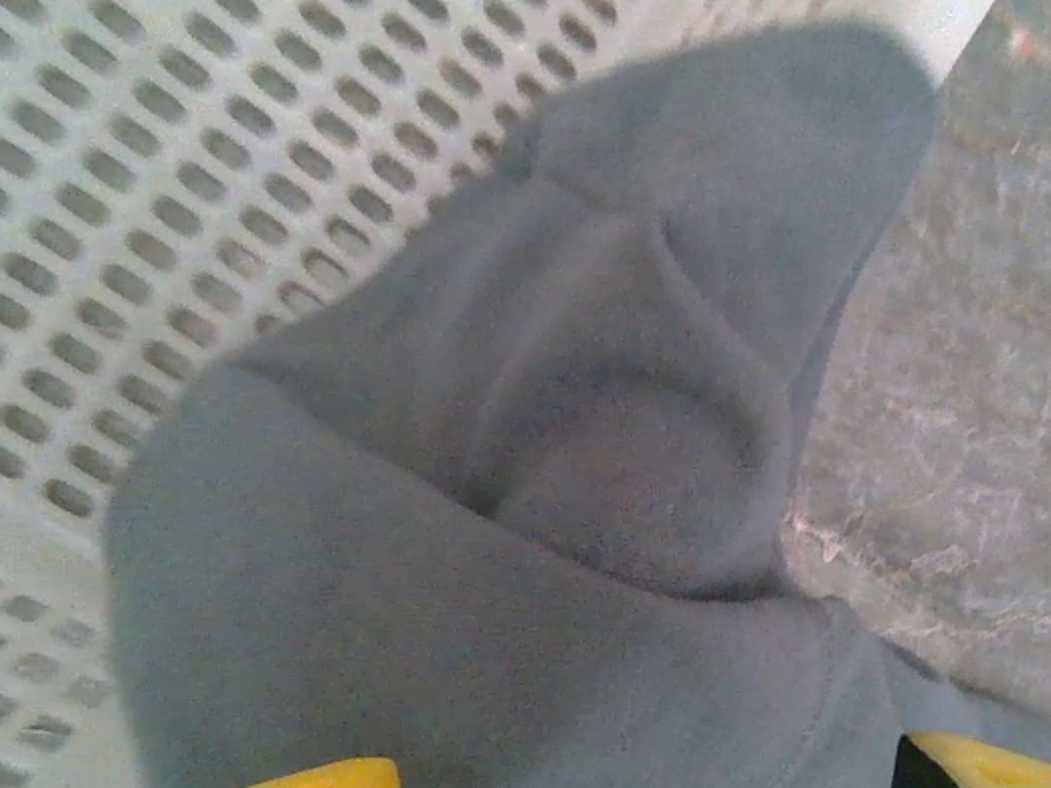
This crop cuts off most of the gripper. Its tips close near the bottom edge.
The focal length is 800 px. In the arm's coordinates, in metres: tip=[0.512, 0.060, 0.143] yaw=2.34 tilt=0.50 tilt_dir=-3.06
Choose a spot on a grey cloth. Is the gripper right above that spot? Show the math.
Grey cloth: at (453, 530)
Spot straight below the gripper: (515, 606)
Error right in the picture ~ -0.012 m
Error up in the picture ~ 0.017 m
Picture right, in the arm's axes = (cos(yaw), sin(yaw)) = (cos(2.34), sin(2.34)) = (-0.696, 0.718)
Picture up, in the arm's axes = (-sin(yaw), cos(yaw)) = (-0.718, -0.696)
Move = error right * picture right + error up * picture up = -0.012 * (-0.696, 0.718) + 0.017 * (-0.718, -0.696) = (-0.004, -0.020) m
Target = tip + move = (0.512, 0.060) + (-0.004, -0.020) = (0.508, 0.040) m
Length of the move = sqrt((-0.004)**2 + (-0.020)**2) = 0.02040 m
Lined up (within 0.02 m)? 0.02040 >= 0.02, so no
